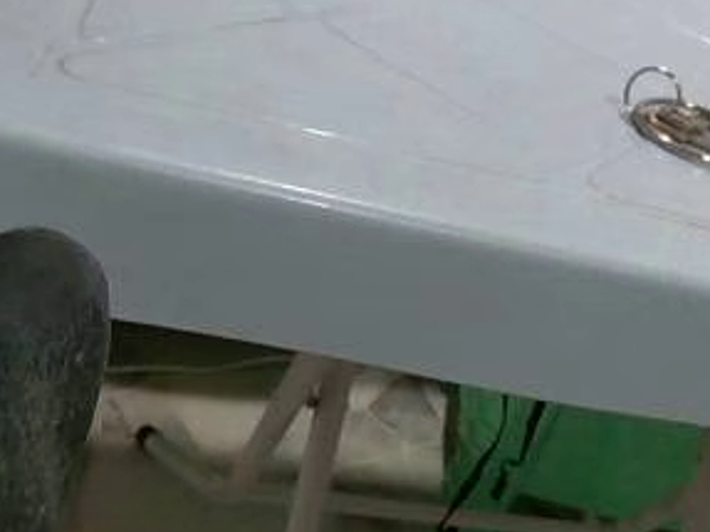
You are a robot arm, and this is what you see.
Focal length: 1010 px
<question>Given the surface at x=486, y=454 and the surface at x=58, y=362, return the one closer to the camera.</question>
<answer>surface at x=58, y=362</answer>
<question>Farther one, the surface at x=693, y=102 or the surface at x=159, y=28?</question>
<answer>surface at x=693, y=102</answer>
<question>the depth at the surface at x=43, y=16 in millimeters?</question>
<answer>294</answer>
